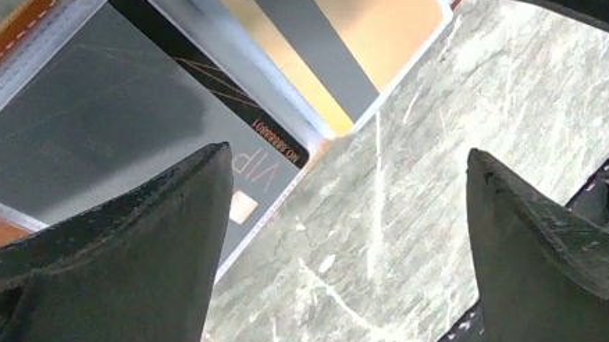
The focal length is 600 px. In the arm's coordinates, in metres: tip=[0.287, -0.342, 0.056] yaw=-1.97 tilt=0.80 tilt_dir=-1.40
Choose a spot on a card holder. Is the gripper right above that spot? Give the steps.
Card holder: at (237, 18)
Where the gripper would land: (275, 107)
Offset right in the picture: about -0.011 m
Offset up in the picture: about 0.030 m
Picture right, in the arm's axes = (cos(yaw), sin(yaw)) = (cos(-1.97), sin(-1.97)) = (-0.389, -0.921)
Picture up, in the arm's axes = (-sin(yaw), cos(yaw)) = (0.921, -0.389)
Move = offset right * picture right + offset up * picture up = -0.011 * (-0.389, -0.921) + 0.030 * (0.921, -0.389) = (0.032, -0.002) m
Target = tip + move = (0.287, -0.342) + (0.032, -0.002) = (0.319, -0.344) m
Length of the move = sqrt(0.032^2 + (-0.002)^2) = 0.032 m
Lined up (within 0.02 m)? 0.032 >= 0.02, so no
